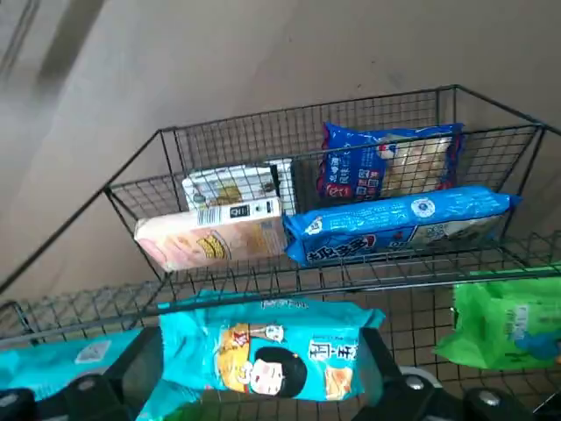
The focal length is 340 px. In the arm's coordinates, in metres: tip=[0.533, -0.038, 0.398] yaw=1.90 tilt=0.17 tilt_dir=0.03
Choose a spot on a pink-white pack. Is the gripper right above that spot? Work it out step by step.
Pink-white pack: pixel (210, 241)
Spot straight below the gripper: (267, 303)
Offset right in the picture ≈ -0.080 m
Offset up in the picture ≈ -0.035 m (measured in the arm's xy plane; from this camera angle, the point appears above the landing spot)
Picture right, in the arm's axes = (cos(yaw), sin(yaw)) = (cos(1.90), sin(1.90)) = (-0.323, 0.946)
Picture up, in the arm's axes = (-sin(yaw), cos(yaw)) = (-0.946, -0.323)
Move = offset right × picture right + offset up × picture up = -0.080 × (-0.323, 0.946) + (-0.035) × (-0.946, -0.323) = (0.059, -0.064) m
Goal = tip + move = (0.533, -0.038) + (0.059, -0.064) = (0.592, -0.102) m
Distance to move = √(0.059² + (-0.064)²) = 0.087 m
Lined up (within 0.02 m)? 0.087 ≥ 0.02, so no
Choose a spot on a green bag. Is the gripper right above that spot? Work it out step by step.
Green bag: pixel (504, 329)
Spot straight below the gripper: (267, 303)
Offset right in the picture ≈ 0.112 m
Offset up in the picture ≈ -0.002 m
Picture right, in the arm's axes = (cos(yaw), sin(yaw)) = (cos(1.90), sin(1.90)) = (-0.323, 0.946)
Picture up, in the arm's axes = (-sin(yaw), cos(yaw)) = (-0.946, -0.323)
Move = offset right × picture right + offset up × picture up = 0.112 × (-0.323, 0.946) + (-0.002) × (-0.946, -0.323) = (-0.034, 0.107) m
Goal = tip + move = (0.533, -0.038) + (-0.034, 0.107) = (0.499, 0.069) m
Distance to move = √((-0.034)² + 0.107²) = 0.112 m
Lined up (within 0.02 m)? 0.112 ≥ 0.02, so no
